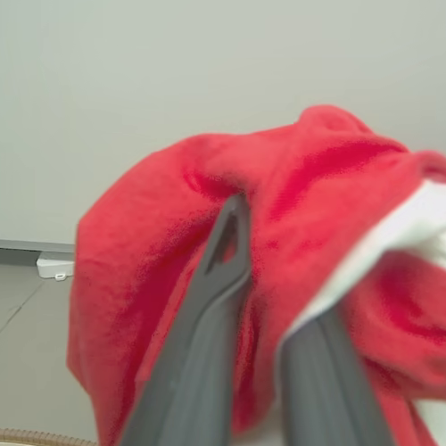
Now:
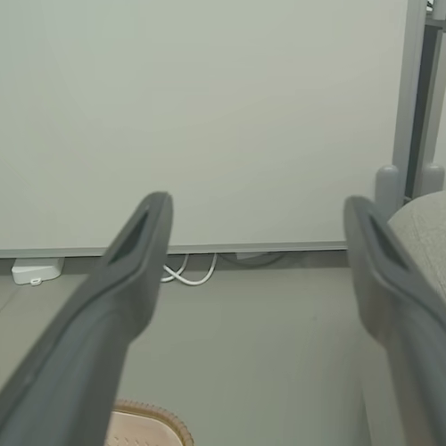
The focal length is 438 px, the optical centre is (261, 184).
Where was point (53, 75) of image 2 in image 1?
[83, 61]
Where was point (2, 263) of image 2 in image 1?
[27, 254]
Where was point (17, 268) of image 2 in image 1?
[42, 261]
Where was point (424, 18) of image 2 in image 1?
out of view
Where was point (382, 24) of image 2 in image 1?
out of view
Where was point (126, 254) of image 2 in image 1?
on the gripper
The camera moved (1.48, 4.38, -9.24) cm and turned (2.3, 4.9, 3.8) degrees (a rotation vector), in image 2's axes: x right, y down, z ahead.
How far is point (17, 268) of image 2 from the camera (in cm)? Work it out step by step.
Same point in image 1: (42, 261)
Lens distortion: small
With the camera's turn undone = (42, 261) rotated by (-2.3, -4.9, -3.8) degrees = (-3, 300)
Shift in y = 300 - 268 = 32 px
Pixels from centre = 300 - 184 = 116 px
Depth = (focal length * move down - pixels from centre * move ahead) / shift = (438 * 4.38 - 116 * (-9.24)) / 32 = (1918.44 - (-1071.84)) / 32 = 2990.28 / 32 = 93.4 cm
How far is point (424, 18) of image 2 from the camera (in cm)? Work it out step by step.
Same point in image 1: out of view, so can't triangulate
Depth by eye ≈ 68.0 cm
